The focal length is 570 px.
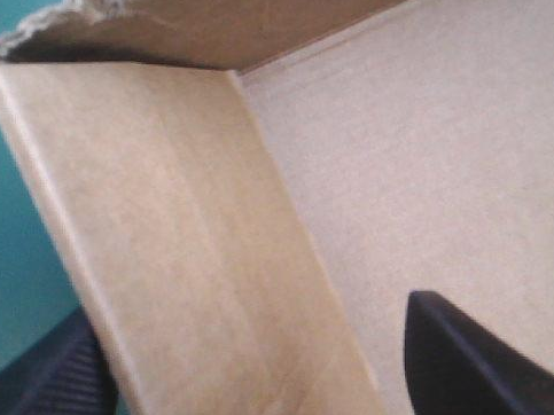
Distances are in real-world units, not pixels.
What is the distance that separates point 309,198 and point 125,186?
0.102m

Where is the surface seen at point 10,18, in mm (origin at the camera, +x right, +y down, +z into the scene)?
(-96, -68, 200)

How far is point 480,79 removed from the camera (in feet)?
0.668

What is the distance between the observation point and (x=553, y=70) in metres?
0.204

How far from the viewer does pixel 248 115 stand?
0.639 feet

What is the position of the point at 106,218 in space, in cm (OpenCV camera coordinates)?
(-3.1, 0.2, 10.0)

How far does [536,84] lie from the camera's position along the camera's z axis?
0.204 m

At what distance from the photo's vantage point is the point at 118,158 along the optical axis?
0.361 ft

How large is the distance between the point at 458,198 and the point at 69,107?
0.477 feet

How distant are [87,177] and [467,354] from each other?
2.74 inches

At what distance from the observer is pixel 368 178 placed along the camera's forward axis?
8.00 inches

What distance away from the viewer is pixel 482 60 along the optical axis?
0.668 ft

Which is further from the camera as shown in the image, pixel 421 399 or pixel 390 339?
pixel 390 339

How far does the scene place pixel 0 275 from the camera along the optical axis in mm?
202

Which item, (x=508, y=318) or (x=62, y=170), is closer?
(x=62, y=170)

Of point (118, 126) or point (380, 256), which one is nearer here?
point (118, 126)

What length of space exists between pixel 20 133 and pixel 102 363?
0.046 m

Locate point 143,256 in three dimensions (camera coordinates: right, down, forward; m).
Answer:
(-0.025, 0.009, 0.107)

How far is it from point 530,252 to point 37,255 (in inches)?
6.89

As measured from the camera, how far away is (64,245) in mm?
90

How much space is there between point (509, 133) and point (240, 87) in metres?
0.097
